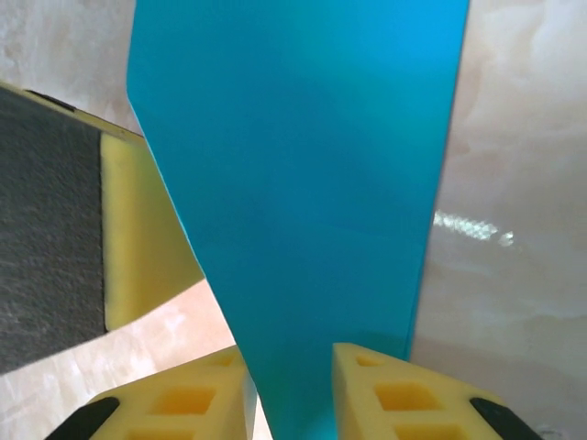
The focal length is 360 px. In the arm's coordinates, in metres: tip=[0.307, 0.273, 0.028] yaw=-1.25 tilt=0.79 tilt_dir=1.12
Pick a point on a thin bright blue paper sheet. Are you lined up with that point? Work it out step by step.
Thin bright blue paper sheet: at (294, 118)
Going straight down, the gripper lands at: (298, 358)
Gap right in the picture ~ 0.000 m
Gap up in the picture ~ 0.064 m
Picture right, in the arm's axes = (cos(yaw), sin(yaw)) = (cos(-1.25), sin(-1.25)) = (0.315, -0.949)
Picture up, in the arm's axes = (-sin(yaw), cos(yaw)) = (0.949, 0.315)
Move = gap right * picture right + gap up * picture up = 0.000 * (0.315, -0.949) + 0.064 * (0.949, 0.315) = (0.061, 0.020) m
Target = tip + move = (0.307, 0.273) + (0.061, 0.020) = (0.368, 0.293) m
Length of the move = sqrt(0.061**2 + 0.020**2) = 0.064 m
Lined up (within 0.02 m)? 0.064 >= 0.02, so no
